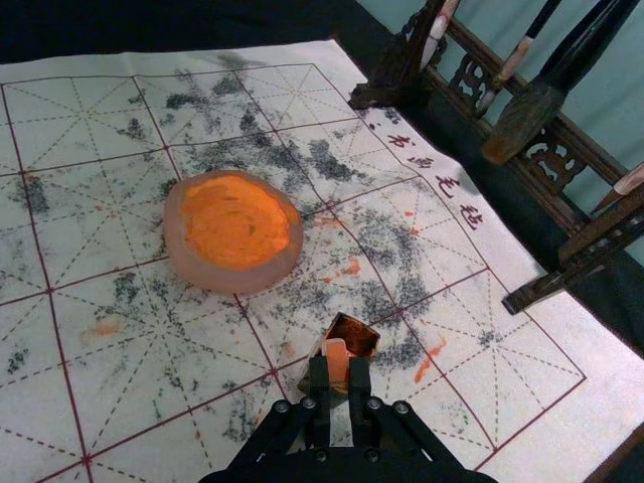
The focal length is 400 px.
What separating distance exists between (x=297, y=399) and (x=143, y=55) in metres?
0.353

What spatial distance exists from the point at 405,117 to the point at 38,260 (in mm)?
354

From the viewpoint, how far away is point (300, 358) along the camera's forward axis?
240 millimetres

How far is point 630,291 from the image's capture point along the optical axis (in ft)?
1.115

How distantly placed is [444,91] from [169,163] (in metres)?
0.253

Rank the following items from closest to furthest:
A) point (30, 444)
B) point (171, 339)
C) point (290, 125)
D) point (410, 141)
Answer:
point (30, 444) < point (171, 339) < point (290, 125) < point (410, 141)

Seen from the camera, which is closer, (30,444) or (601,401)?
(30,444)

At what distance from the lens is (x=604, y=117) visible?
1.204ft

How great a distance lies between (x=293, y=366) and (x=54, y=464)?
0.123 m

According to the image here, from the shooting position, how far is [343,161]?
1.184 feet

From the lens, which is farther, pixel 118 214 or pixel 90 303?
pixel 118 214

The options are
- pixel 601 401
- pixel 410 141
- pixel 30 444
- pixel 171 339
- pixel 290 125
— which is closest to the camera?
pixel 30 444

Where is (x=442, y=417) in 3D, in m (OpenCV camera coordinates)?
(0.074, 0.106, 0.239)

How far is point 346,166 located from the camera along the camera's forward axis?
358 mm

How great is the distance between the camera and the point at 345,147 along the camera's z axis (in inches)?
14.71

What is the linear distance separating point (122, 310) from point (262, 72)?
0.956ft

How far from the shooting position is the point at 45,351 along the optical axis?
21.0 centimetres

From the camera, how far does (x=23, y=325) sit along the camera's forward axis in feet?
0.709

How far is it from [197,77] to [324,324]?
0.914 ft

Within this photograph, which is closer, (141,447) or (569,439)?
(141,447)

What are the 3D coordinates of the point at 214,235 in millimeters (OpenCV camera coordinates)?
(-70, -4, 263)

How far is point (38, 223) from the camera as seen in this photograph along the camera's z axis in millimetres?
253

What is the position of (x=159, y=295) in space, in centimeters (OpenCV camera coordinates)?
(-9.9, 3.3, 24.4)
